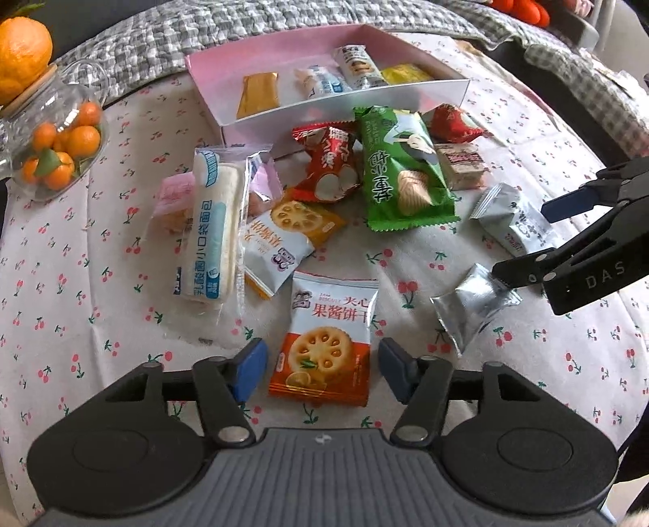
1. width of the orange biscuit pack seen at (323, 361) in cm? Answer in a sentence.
From the image, the width of the orange biscuit pack seen at (323, 361) is estimated at 4.3 cm.
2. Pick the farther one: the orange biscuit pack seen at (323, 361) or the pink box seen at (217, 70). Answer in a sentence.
Of the two, the orange biscuit pack seen at (323, 361) and the pink box seen at (217, 70), the farther is the pink box.
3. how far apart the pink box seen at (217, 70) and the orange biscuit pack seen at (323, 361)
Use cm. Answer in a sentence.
The straight-line distance between the pink box seen at (217, 70) and the orange biscuit pack seen at (323, 361) is 34.3 cm.
